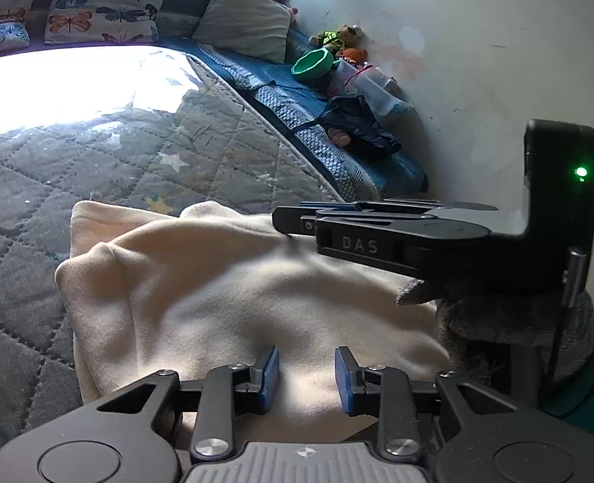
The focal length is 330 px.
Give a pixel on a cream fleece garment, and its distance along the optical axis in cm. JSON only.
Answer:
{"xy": [236, 290], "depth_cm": 17.2}

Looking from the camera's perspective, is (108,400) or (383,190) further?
(383,190)

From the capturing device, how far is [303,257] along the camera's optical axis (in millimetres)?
224

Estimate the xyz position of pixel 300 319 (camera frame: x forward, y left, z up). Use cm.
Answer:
(18.1, -0.2, -4.4)

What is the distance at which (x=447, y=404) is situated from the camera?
0.072 metres

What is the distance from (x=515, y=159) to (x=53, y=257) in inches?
73.83

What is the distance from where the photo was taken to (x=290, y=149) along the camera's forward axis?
37.3 cm

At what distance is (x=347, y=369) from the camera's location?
11.4 cm

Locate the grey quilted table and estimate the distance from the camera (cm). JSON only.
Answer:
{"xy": [42, 176], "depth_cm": 17.7}

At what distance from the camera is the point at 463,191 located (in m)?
1.651

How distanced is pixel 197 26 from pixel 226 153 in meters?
1.787

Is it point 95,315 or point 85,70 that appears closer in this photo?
point 95,315

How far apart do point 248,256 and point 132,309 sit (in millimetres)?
80

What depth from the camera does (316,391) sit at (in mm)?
148

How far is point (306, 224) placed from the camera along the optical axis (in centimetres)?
20.3

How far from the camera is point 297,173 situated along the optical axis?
1.119 ft

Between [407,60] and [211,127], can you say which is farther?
[407,60]

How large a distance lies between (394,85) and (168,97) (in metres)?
1.649

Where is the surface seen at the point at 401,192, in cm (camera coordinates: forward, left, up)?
(152.0, -50.8, 24.7)
